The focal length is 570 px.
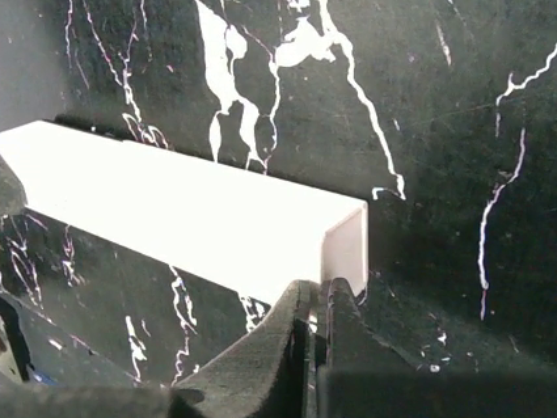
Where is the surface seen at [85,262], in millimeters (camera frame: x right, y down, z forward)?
(-89, 25, 278)

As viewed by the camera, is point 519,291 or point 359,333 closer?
point 359,333

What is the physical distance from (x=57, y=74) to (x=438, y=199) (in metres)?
0.159

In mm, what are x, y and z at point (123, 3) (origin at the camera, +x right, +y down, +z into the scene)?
(-48, -65, 187)

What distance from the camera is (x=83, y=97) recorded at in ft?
0.733

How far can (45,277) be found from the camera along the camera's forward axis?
0.315 meters

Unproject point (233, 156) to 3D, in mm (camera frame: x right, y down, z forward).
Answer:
(-13, -16, 183)

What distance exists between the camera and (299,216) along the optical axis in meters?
0.154

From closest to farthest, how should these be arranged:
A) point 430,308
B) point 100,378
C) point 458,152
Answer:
point 458,152
point 430,308
point 100,378

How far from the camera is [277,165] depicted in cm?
17.3

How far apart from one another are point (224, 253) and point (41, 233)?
16.6cm

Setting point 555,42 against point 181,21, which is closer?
point 555,42

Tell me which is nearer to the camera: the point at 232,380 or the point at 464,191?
the point at 232,380

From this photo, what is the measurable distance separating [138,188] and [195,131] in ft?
0.086

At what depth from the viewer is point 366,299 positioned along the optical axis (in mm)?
172

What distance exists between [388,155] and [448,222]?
0.076 ft

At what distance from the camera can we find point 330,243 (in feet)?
0.485

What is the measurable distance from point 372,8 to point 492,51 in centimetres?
3.0

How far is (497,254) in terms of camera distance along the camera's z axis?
13.7cm

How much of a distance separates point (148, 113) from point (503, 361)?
0.140m

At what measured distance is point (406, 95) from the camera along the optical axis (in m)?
0.136

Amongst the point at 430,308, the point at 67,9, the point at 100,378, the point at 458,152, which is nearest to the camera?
the point at 458,152

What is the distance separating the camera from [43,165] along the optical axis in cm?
22.4
